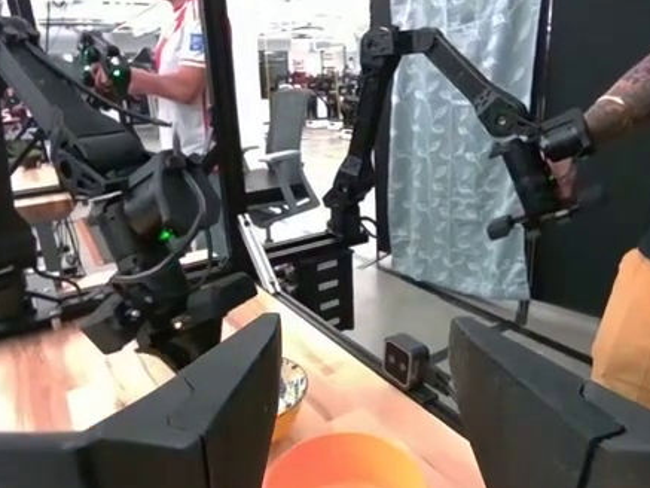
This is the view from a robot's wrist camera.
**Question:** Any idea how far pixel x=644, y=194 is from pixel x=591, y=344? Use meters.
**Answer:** About 0.66 m.

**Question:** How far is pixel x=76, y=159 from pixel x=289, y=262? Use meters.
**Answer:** About 0.53 m.

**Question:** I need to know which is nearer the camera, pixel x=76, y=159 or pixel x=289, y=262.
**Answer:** Pixel x=76, y=159.

